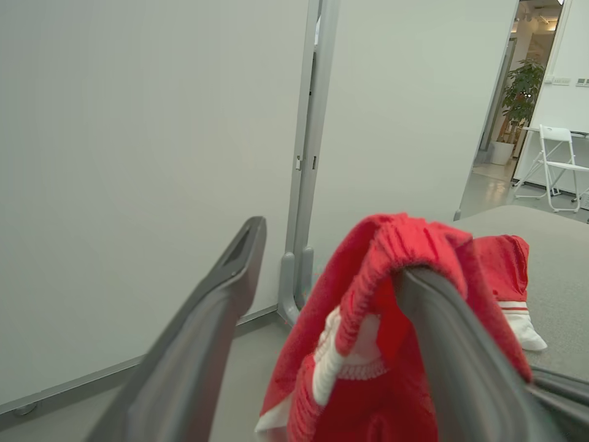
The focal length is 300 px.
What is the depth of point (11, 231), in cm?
41.8
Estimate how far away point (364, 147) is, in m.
0.88
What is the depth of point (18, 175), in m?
0.41
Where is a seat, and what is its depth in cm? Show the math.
Pixel: (557, 134)
Endpoints: (547, 197), (570, 132)
Apparent span = sqrt((570 - 547)^2 + (197 - 132)^2) = 69 px
Physical span ≈ 70.2 cm
Distance from the camera = focal length * physical span / apparent span = 300 * 70.2 / 69 = 305.2 cm
